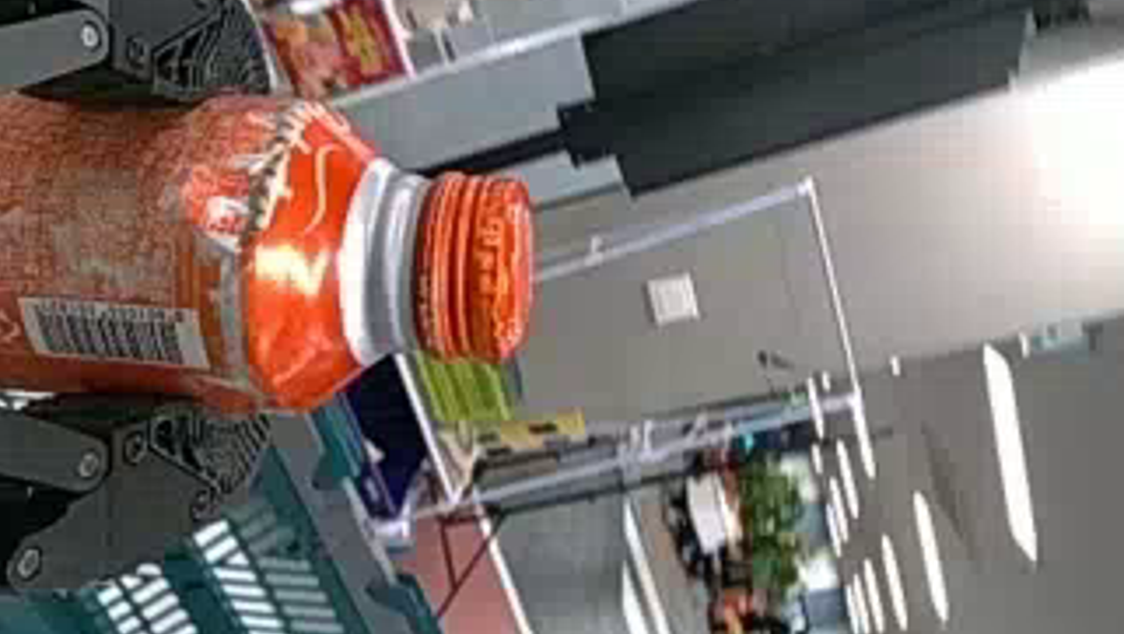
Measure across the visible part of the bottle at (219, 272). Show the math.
Real span ≈ 5.8 cm
Edge pixels: (218, 404), (222, 99)
Span in the image = √((222 - 218)² + (404 - 99)²) = 305 px
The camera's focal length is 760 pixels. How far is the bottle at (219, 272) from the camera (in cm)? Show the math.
Depth = focal length × real span / span in the image = 760 × 5.8 / 305 = 14.5 cm
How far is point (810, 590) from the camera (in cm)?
640.3
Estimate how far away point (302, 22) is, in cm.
137.5
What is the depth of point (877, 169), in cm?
199.4
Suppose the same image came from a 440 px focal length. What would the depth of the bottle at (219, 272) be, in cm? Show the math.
Depth = focal length × real span / span in the image = 440 × 5.8 / 305 = 8.4 cm
